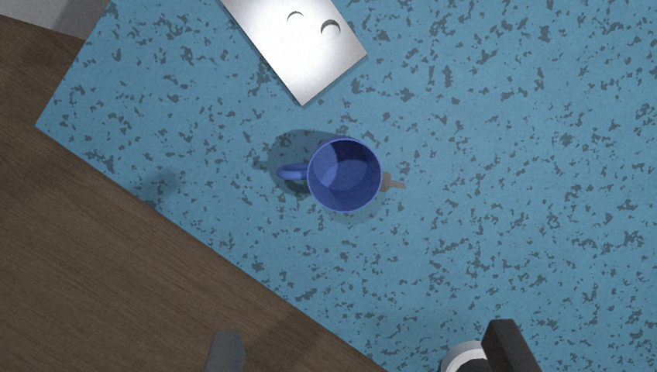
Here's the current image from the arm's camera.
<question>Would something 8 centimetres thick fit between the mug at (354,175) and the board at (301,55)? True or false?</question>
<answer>false</answer>
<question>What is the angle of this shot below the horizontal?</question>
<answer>roughly 77°</answer>
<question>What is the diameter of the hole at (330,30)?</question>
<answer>roughly 2 centimetres</answer>
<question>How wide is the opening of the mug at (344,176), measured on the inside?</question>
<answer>roughly 7 centimetres</answer>
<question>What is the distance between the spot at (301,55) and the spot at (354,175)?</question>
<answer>roughly 15 centimetres</answer>
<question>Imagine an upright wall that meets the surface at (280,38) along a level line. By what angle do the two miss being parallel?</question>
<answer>roughly 90°</answer>
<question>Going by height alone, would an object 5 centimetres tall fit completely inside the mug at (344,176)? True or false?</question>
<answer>true</answer>
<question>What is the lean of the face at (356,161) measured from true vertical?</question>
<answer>roughly 90°</answer>
